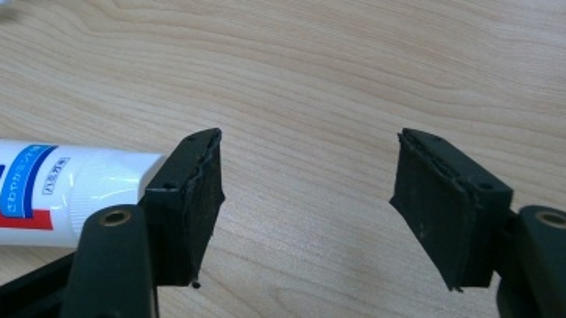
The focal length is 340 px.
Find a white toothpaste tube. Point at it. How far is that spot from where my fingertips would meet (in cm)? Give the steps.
Where the fingertips would meet: at (306, 150), depth ≈ 11.2 cm
White toothpaste tube: at (28, 187), depth ≈ 12.2 cm
Forward = object depth − fingertip depth = 12.2 − 11.2 = 1.0 cm
Right of the fingertips ≈ -10.0 cm
Down from the fingertips ≈ 1.4 cm
Straight-line distance = √(forward² + right² + down²) = √(1.0² + (-10.0)² + 1.4²) = 10.1 cm
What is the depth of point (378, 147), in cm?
16.5
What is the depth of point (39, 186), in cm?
12.1
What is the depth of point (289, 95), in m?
0.184
